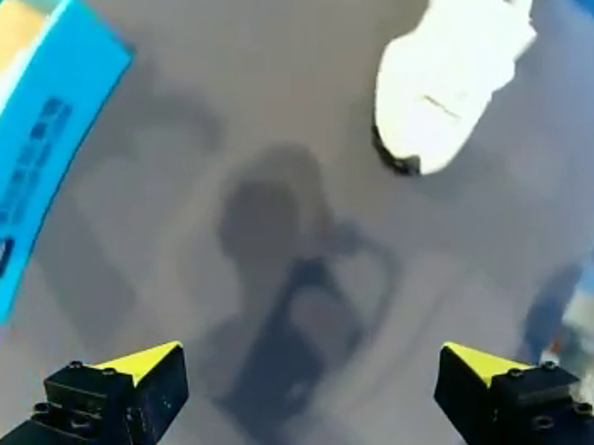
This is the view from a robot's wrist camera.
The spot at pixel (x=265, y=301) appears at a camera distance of 358 mm.
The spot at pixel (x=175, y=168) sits 344 mm from the camera.
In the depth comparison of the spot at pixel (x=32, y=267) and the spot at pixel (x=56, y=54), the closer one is the spot at pixel (x=56, y=54).
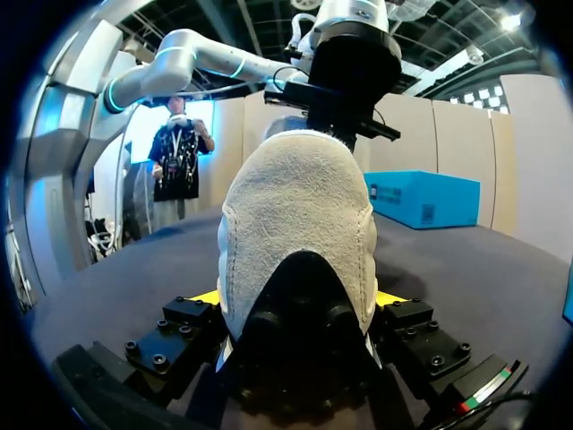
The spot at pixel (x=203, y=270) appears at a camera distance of 214 mm.
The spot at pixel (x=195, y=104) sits 1584 mm from the camera.
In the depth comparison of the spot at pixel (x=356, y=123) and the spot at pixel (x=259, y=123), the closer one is the spot at pixel (x=356, y=123).
